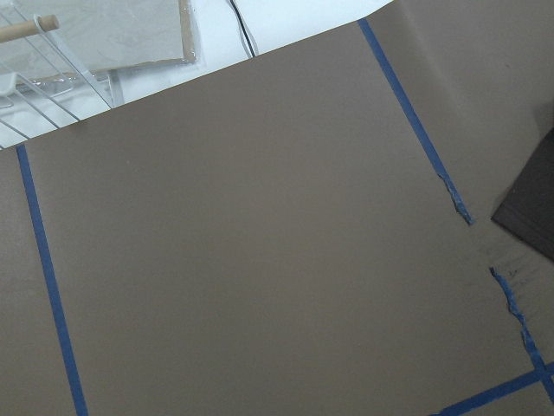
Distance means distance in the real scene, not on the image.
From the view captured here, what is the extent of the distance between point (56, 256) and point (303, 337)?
0.260 meters

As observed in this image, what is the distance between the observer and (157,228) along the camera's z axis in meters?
0.409

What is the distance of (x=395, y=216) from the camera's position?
0.401 meters

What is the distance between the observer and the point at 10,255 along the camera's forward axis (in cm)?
40.9

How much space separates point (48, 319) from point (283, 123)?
0.307m

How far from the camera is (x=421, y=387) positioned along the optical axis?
1.188 ft

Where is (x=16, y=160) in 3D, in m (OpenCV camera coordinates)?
(-0.283, -0.054, 0.434)

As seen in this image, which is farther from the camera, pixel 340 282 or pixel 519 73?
pixel 519 73

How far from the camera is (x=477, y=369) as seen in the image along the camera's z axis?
0.363 metres

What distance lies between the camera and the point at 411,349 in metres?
0.370

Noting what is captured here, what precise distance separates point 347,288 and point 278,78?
23.6 centimetres

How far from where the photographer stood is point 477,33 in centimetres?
44.6

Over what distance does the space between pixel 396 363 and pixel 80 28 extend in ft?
1.958

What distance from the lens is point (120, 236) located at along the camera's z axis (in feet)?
1.342

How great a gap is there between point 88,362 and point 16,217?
170mm

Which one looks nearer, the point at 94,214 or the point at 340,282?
the point at 340,282

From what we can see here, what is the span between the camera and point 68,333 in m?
0.388

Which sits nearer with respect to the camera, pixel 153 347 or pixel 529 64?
pixel 153 347

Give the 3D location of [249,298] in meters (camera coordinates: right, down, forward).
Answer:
(-0.027, 0.085, 0.388)

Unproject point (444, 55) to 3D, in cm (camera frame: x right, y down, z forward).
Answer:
(18.3, -17.0, 44.1)

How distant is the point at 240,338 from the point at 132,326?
10.5 cm
